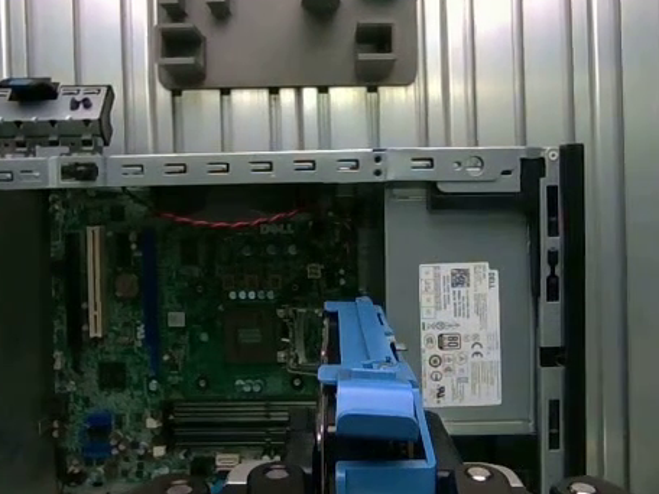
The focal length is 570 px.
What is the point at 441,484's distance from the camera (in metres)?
0.123

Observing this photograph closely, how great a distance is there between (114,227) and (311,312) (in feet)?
0.550

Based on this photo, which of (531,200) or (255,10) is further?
(255,10)

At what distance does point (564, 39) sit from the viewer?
17.70 inches

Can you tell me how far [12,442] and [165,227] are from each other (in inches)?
7.09

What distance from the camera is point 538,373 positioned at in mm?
302

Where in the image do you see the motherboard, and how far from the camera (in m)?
(227,325), 0.451 m

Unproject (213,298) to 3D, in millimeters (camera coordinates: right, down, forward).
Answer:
(-91, 40, 451)

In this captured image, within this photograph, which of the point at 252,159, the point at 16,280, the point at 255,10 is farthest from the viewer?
the point at 255,10

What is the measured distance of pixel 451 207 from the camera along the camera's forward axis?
296 mm

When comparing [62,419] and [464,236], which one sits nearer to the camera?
[464,236]

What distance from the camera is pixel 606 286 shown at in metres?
0.462

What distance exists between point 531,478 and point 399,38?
324mm

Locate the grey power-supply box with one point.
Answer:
[464, 328]

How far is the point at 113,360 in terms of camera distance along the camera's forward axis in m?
0.455

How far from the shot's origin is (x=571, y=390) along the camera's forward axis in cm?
29.7

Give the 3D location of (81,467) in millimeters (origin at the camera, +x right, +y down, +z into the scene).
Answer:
(-197, 175, 460)

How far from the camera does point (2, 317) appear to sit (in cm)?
36.5

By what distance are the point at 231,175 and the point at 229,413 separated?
23.8cm
